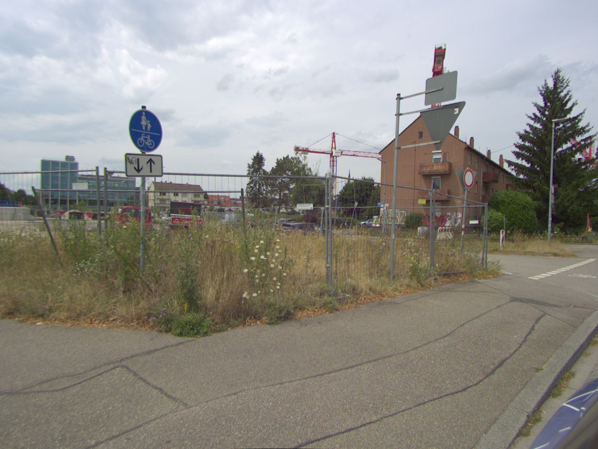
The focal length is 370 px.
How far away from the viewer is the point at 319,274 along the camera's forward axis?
6100mm

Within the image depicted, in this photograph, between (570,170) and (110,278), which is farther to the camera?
(570,170)

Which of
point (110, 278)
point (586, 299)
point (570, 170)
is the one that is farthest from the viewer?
point (570, 170)

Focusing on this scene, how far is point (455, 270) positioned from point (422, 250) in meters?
1.66

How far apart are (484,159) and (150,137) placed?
48290 mm

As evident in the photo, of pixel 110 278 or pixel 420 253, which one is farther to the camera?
pixel 420 253

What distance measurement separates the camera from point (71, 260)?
250 inches

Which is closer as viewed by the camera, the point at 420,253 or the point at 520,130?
the point at 420,253

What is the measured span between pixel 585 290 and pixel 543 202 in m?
39.6

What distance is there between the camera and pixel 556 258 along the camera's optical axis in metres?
17.8

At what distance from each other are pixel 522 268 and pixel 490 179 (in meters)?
39.4

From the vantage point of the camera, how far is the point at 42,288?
5089mm

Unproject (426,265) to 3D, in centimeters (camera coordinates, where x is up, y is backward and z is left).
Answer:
(-85, -821, -274)

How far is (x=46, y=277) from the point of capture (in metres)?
5.30

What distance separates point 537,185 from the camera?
45830 mm

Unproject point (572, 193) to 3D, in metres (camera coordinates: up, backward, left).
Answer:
(3.18, -41.10, -28.86)

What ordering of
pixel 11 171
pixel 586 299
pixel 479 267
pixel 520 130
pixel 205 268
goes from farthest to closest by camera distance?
pixel 520 130 > pixel 479 267 > pixel 586 299 > pixel 11 171 > pixel 205 268

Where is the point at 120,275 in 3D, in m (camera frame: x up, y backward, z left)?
(-0.60, -4.39, 2.18)

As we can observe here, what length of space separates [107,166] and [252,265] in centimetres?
263

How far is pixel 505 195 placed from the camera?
41557 mm

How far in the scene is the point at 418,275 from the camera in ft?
25.4

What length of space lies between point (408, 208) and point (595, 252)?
910 inches

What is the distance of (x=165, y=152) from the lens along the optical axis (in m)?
5.50
